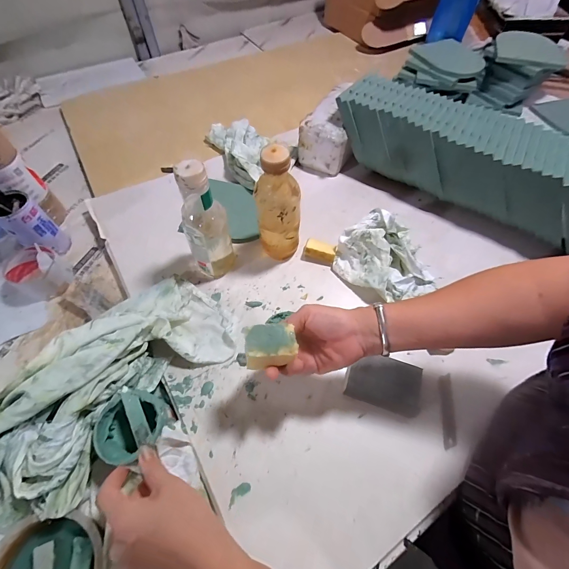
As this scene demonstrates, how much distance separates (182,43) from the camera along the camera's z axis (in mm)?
1089

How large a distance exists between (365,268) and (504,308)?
0.762ft

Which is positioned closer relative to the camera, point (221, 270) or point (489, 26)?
point (221, 270)

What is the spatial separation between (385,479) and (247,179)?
588 millimetres

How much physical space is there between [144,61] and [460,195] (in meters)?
1.128

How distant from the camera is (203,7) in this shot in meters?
1.054

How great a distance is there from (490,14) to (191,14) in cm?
110.4

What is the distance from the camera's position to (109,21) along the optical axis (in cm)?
95.6

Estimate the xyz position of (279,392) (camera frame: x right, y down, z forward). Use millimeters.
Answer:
(-7, 156, 430)

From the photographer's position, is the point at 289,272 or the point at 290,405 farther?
the point at 289,272

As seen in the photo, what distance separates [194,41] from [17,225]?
1000 mm

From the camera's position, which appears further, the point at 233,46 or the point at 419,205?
the point at 233,46

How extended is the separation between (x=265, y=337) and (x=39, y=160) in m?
0.839

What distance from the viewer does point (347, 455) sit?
392 mm

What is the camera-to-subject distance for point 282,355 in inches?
12.59

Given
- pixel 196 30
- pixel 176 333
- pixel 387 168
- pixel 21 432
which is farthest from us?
pixel 196 30

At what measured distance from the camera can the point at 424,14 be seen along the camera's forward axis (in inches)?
39.02

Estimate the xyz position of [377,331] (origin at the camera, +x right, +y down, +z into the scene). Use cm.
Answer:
(10.3, 5.3, 33.4)

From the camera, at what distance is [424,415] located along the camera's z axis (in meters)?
0.416

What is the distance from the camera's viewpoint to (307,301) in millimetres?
515

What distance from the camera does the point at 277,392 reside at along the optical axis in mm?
430

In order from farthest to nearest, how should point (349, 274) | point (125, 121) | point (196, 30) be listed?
point (196, 30) > point (125, 121) > point (349, 274)

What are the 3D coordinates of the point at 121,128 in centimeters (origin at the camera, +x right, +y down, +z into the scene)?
(-42.8, -40.9, 78.6)
